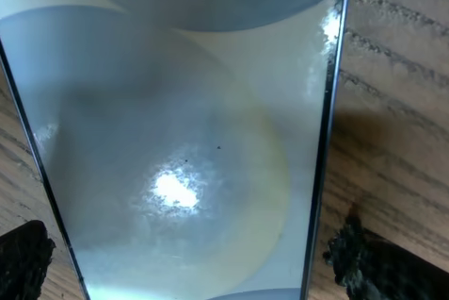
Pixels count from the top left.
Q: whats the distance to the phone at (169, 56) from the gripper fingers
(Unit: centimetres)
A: 5.6 cm.
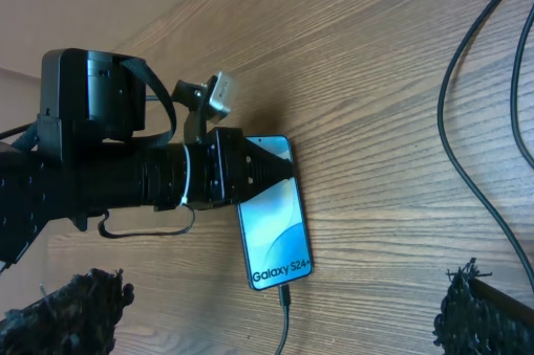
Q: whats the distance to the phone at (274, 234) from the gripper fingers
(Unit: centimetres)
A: 26.9 cm.
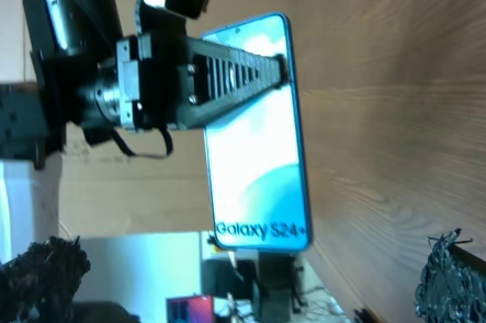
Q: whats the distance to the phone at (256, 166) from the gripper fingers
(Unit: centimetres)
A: 14.8 cm.
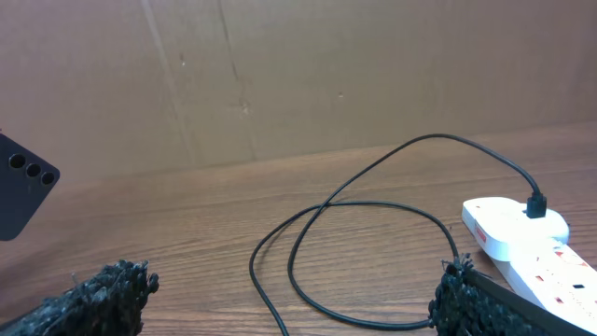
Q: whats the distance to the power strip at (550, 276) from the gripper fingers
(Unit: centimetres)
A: 27.8 cm.
